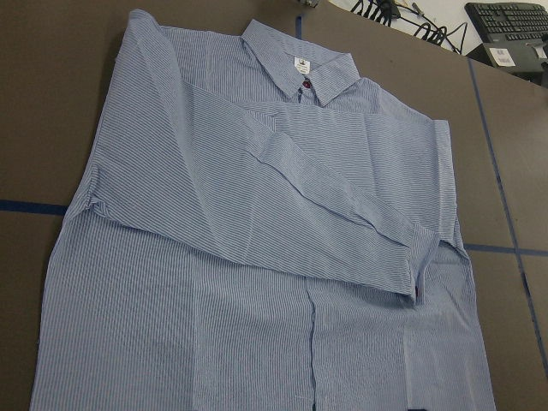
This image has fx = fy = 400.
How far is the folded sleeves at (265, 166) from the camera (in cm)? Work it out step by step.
Real size ~ 38.6 cm
Opposite edges: (102, 114), (393, 207)
Size in pixels = sqrt((393 - 102)**2 + (207 - 114)**2) = 305 px
Depth = focal length * real size / size in pixels = 400 * 38.6 / 305 = 50.6 cm
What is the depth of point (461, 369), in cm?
52.5
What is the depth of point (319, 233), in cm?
48.7
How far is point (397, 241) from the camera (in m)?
0.538
